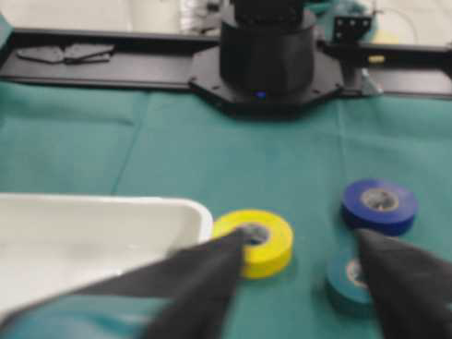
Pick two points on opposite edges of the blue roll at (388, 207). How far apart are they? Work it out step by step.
Actual size ≈ 7.3 cm
Endpoints: (342, 199), (416, 213)
Apparent size = √((416 − 342)² + (213 − 199)²) = 75 px
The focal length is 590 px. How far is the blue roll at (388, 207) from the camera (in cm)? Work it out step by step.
Distance from the camera = focal length × actual size / apparent size = 590 × 7.3 / 75 = 57.4 cm
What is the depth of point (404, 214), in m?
0.559
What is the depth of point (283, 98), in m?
0.762
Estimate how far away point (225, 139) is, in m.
0.696
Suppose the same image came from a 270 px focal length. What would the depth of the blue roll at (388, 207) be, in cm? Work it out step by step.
Distance from the camera = focal length × actual size / apparent size = 270 × 7.3 / 75 = 26.3 cm
